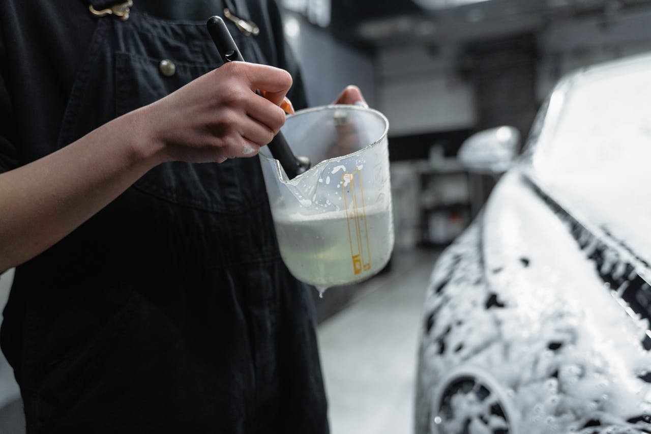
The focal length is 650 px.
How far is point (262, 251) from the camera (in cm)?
63.4
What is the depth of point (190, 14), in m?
0.61
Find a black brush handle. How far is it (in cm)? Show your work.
Location: (236, 55)
Edges: (211, 17), (297, 174)
Size in the image = √((297 - 211)² + (174 - 17)²) = 179 px
Real size ≈ 13.8 cm
Distance from the camera = focal length · real size / size in the image = 650 · 13.8 / 179 = 50.1 cm
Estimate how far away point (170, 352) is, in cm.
57.0
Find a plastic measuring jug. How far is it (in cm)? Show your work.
Location: (333, 196)
Edges: (332, 285), (337, 105)
Size in the image = √((337 - 332)² + (285 - 105)²) = 180 px
Real size ≈ 15.6 cm
Distance from the camera = focal length · real size / size in the image = 650 · 15.6 / 180 = 56.3 cm
